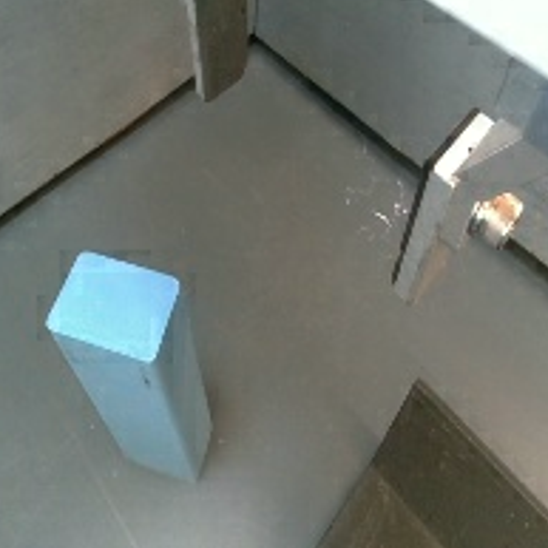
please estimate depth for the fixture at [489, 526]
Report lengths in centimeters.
19.4 centimeters.

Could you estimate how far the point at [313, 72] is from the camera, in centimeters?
35.9 centimeters.

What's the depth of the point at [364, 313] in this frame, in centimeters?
26.8 centimeters.

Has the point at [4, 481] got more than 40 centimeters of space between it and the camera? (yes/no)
No.

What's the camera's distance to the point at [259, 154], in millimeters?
329 millimeters.

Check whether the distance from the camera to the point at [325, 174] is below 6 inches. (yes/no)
No.

